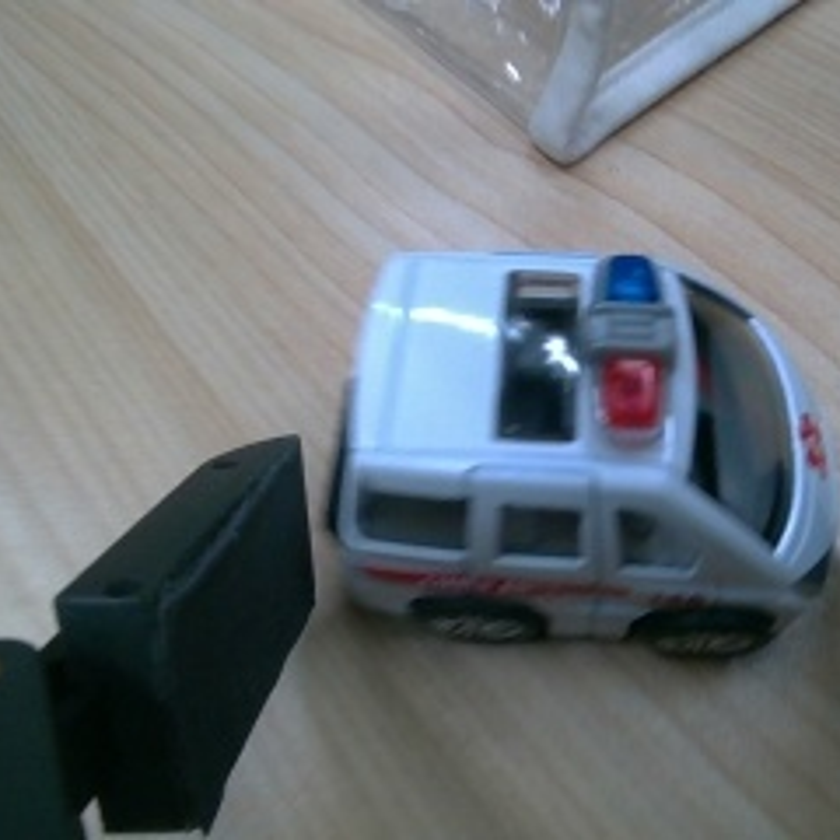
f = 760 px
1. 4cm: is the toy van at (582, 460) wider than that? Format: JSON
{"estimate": true}
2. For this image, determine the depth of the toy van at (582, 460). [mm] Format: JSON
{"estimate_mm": 79}
